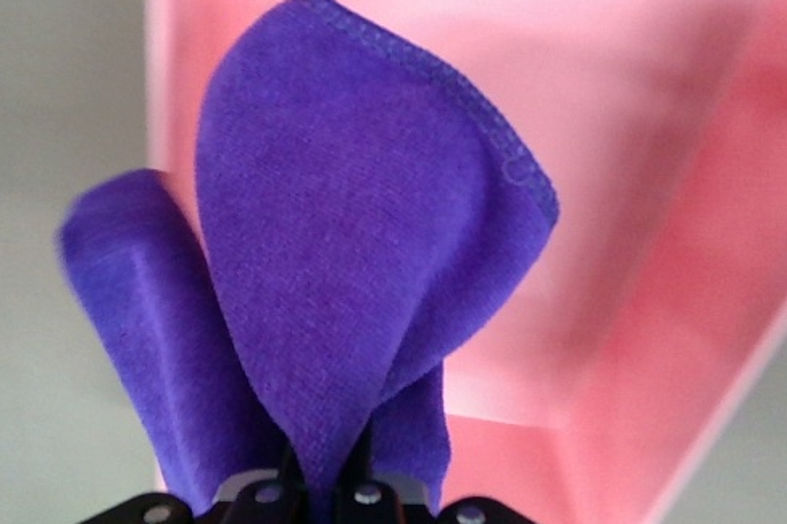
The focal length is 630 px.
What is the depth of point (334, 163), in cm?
14.7
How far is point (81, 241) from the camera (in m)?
0.155
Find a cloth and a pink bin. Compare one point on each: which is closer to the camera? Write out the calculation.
Cloth: pixel (376, 208), depth ≈ 14.5 cm
Pink bin: pixel (684, 52), depth ≈ 28.4 cm
Compare the depths: 14.5 < 28.4
Answer: cloth
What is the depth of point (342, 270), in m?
0.146
